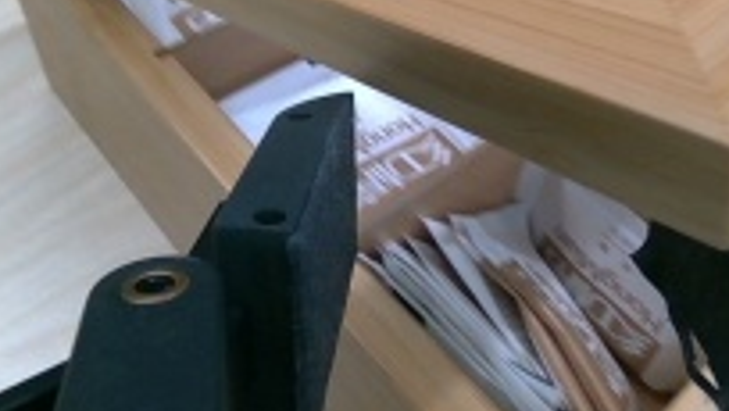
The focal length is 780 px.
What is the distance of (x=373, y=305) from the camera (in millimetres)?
156

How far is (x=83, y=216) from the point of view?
0.25 metres

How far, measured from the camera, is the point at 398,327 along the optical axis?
153 mm

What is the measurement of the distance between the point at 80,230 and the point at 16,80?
7.2cm

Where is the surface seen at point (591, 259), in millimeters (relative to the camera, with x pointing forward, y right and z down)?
(201, 60, 14)

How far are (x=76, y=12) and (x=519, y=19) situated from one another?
0.499 feet

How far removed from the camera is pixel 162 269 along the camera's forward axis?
74mm

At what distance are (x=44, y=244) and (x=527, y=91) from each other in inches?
8.02

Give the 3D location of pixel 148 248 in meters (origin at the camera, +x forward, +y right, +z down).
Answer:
(0.248, -0.065, 0.012)

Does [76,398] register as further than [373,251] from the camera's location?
No

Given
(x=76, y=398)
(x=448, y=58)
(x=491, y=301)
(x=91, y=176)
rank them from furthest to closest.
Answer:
(x=91, y=176) → (x=491, y=301) → (x=448, y=58) → (x=76, y=398)

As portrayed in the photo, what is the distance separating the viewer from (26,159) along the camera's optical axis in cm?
26.5

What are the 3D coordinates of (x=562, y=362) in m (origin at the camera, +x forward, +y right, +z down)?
(0.174, 0.044, 0.035)

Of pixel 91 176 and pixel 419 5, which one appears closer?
pixel 419 5

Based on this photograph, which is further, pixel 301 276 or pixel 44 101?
pixel 44 101

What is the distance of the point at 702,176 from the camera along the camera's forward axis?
6.8 cm

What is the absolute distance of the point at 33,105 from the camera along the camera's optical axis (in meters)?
0.28

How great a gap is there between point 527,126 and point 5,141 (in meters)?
0.23

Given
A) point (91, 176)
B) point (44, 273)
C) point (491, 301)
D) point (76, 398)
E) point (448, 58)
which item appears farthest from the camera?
point (91, 176)

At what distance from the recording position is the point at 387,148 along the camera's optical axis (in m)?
0.21

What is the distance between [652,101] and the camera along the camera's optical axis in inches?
2.76

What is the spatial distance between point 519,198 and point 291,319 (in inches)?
5.62

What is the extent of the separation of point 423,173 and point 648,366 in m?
0.08
